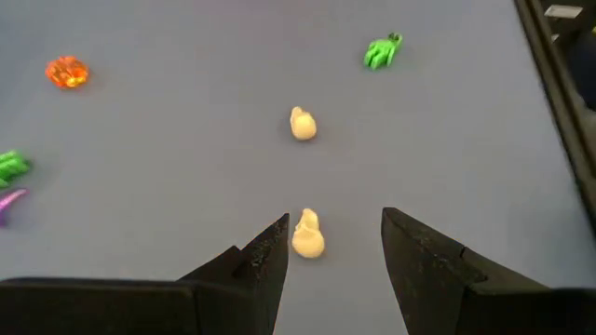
Of the two, the spot at pixel 142,244 and the spot at pixel 332,106, the one nearest the camera is the spot at pixel 142,244.
Of the two, the spot at pixel 387,39 and the spot at pixel 285,139, the one nearest the camera is the spot at pixel 285,139.
Of the two, the cream trinket at pixel 307,235 and the spot at pixel 285,193, the one nearest the camera is the cream trinket at pixel 307,235.
Seen from the camera, the spot at pixel 61,225 lies at a depth of 158 millimeters.
